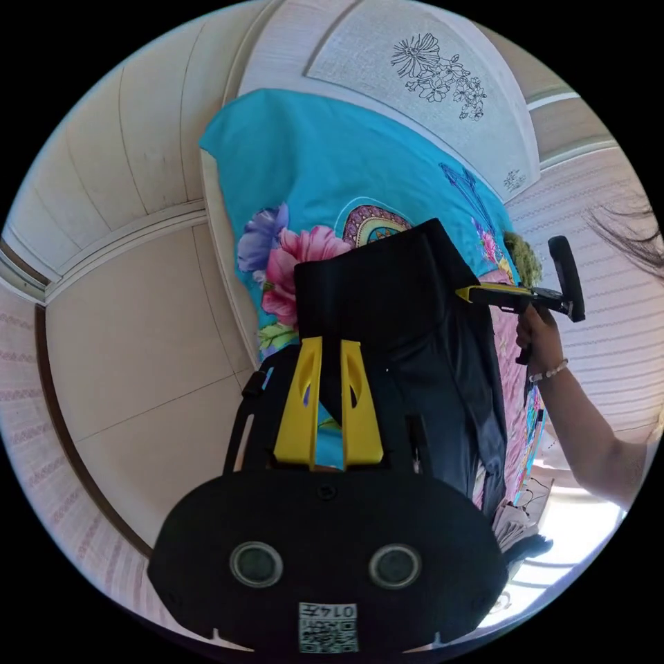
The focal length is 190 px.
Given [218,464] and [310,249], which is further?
[218,464]

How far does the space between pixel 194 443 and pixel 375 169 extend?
983 mm

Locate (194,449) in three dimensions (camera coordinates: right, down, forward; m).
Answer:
(-0.540, 0.424, 0.554)

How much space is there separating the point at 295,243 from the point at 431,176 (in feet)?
1.776

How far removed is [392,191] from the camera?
28.8 cm

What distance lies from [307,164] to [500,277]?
757mm

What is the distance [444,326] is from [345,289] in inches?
6.48

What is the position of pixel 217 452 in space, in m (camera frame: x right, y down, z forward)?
(-0.458, 0.445, 0.598)

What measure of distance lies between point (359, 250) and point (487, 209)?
1.038 m

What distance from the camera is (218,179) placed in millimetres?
230

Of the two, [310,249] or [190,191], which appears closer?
[310,249]

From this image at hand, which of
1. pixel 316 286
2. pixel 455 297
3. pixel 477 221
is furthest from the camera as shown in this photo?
pixel 477 221

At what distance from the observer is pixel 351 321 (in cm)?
21.6

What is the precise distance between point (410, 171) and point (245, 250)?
44.0 centimetres

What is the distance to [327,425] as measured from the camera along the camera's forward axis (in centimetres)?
21.7

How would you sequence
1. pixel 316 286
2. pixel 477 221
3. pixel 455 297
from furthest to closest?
pixel 477 221, pixel 455 297, pixel 316 286

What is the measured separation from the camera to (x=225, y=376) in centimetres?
66.1

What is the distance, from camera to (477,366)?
0.984ft

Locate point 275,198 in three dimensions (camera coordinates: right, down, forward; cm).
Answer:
(-7.1, -16.8, 19.2)

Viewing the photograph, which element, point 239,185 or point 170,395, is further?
point 170,395

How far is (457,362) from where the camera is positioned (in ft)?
0.892

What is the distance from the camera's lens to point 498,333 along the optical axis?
1.457 feet

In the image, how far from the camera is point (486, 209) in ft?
2.209
